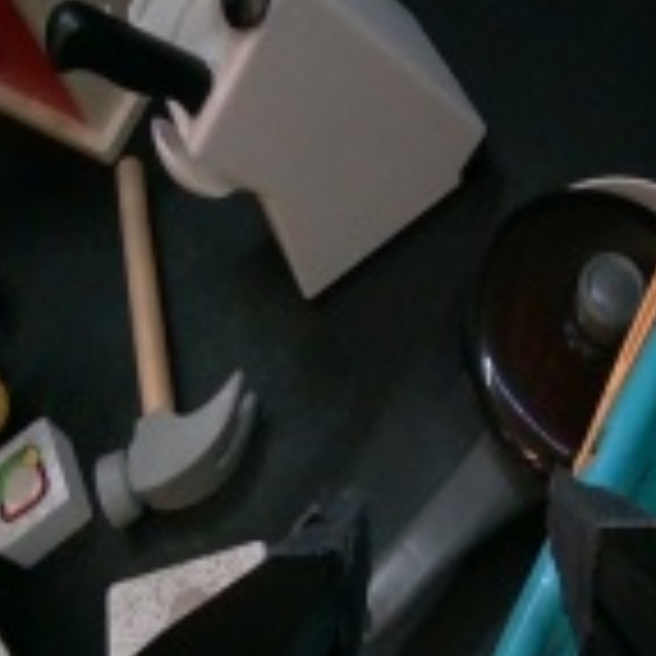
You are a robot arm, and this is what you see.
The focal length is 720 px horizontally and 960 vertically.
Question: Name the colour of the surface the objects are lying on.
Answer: Black or very dark

Question: The white knife block at (295, 75) — depth in cm?
Answer: approximately 31.0cm

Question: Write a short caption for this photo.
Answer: A claw hammer, a lidded pan and a pale block-shaped object lie on a dark surface among other items.

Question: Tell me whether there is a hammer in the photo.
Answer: Yes, there is.

